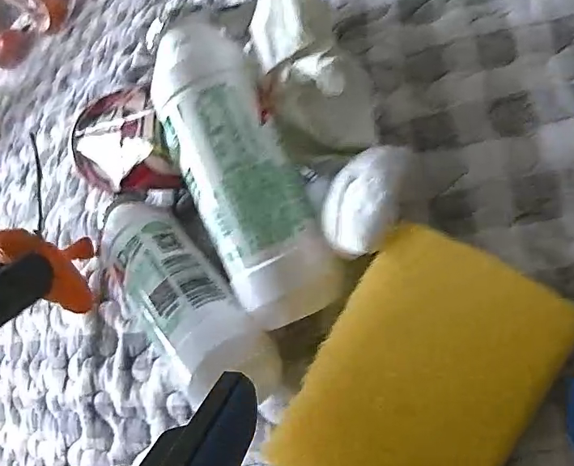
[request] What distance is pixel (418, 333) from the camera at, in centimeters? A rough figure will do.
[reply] 12
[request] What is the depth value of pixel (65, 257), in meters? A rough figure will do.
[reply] 0.21
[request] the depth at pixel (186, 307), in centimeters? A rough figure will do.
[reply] 17
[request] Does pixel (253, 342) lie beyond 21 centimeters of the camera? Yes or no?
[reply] no
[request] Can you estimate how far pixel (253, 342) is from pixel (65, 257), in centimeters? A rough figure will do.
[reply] 10
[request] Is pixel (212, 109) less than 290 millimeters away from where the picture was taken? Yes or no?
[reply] yes
